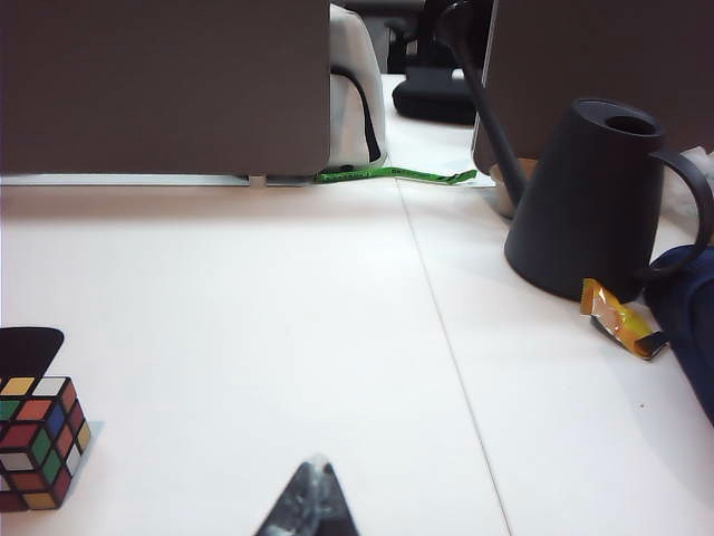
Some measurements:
### is point <235, 401> more distant from the lens than point <571, 66>
no

### How much extra depth does point <657, 144> have over point <368, 423>? No need to be exact.
9 centimeters

### Depth to point <500, 366>, please. No need to be exact.
44 centimeters

